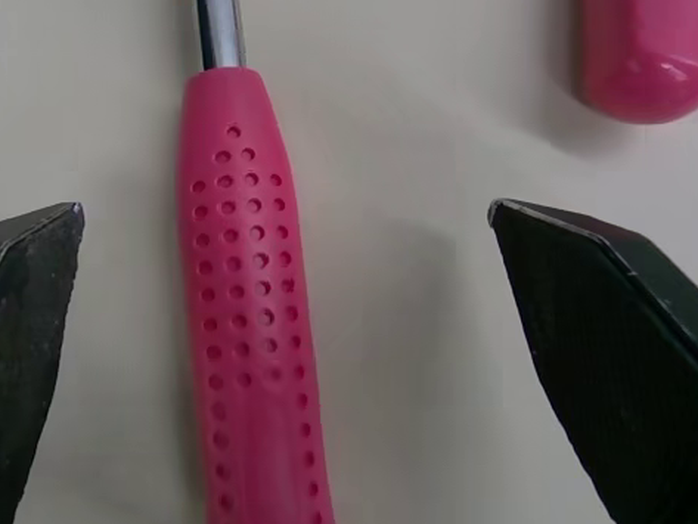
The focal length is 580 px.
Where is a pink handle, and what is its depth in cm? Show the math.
Location: (242, 254)
Opposite edges: (189, 316), (308, 305)
Size in pixels = √((308 - 189)² + (316 - 305)²) = 120 px
Real size ≈ 2.0 cm
Depth = focal length × real size / size in pixels = 580 × 2.0 / 120 = 9.7 cm
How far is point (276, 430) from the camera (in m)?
0.09
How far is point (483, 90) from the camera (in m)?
0.11
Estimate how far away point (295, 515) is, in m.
0.09
